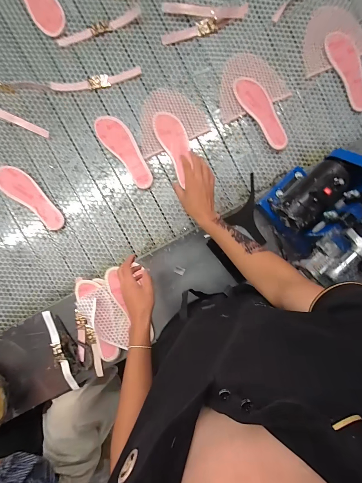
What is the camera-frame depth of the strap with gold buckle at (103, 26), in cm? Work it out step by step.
Edge pixels: (58, 46), (141, 12)
Real size parallel to the image plane ≈ 25.0 cm
Apparent size = sqrt((141 - 58)^2 + (46 - 12)^2) = 90 px
Focal length ≈ 240 px
Depth = focal length * real size / apparent size = 240 * 25.0 / 90 = 66.7 cm
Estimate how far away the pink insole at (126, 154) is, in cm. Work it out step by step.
Edge pixels: (97, 118), (152, 185)
Real size parallel to the image plane ≈ 25.0 cm
Apparent size = sqrt((152 - 97)^2 + (185 - 118)^2) = 87 px
Depth = focal length * real size / apparent size = 240 * 25.0 / 87 = 69.0 cm
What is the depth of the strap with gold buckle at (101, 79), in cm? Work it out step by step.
Edge pixels: (51, 89), (141, 73)
Real size parallel to the image plane ≈ 26.5 cm
Apparent size = sqrt((141 - 51)^2 + (89 - 73)^2) = 91 px
Depth = focal length * real size / apparent size = 240 * 26.5 / 91 = 69.9 cm
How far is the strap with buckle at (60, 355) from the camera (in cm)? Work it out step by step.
Edge pixels: (48, 310), (73, 390)
Real size parallel to the image plane ≈ 24.5 cm
Apparent size = sqrt((73 - 48)^2 + (390 - 310)^2) = 84 px
Depth = focal length * real size / apparent size = 240 * 24.5 / 84 = 70.0 cm
